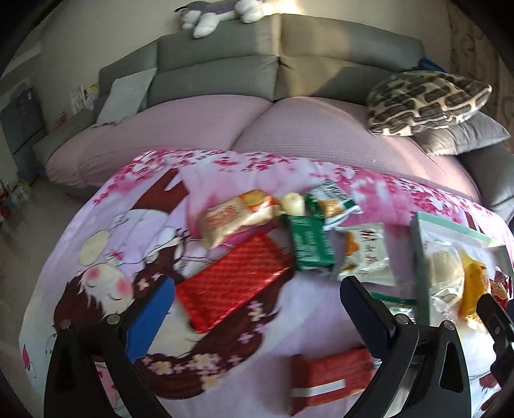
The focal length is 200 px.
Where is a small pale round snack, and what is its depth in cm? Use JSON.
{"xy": [294, 204], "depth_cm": 22.9}
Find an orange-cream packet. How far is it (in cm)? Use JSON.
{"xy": [237, 219], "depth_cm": 21.2}
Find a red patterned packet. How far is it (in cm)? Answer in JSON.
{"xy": [231, 283], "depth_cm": 18.9}
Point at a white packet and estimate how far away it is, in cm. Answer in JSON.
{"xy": [366, 253], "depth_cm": 18.9}
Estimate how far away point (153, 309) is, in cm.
7.9
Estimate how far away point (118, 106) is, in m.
0.803
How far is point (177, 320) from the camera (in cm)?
17.1
